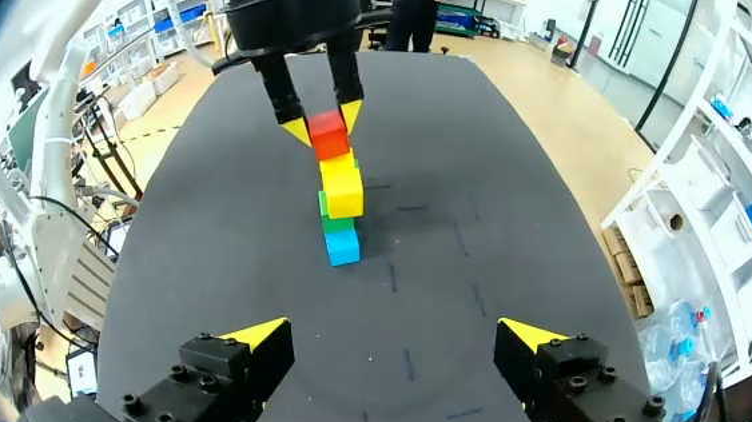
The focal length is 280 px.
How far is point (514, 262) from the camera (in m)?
0.305
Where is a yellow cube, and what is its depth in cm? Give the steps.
Pixel: (343, 183)
Edge pixels: (341, 169), (345, 217)
Apparent span = sqrt((345 - 341)**2 + (217 - 169)**2) = 48 px
Physical span ~ 4.1 cm
Distance = focal length * physical span / apparent span = 280 * 4.1 / 48 = 23.9 cm
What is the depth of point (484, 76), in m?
0.601
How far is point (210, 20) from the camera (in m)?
2.076
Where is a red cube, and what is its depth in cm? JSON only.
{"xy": [329, 132], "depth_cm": 22.5}
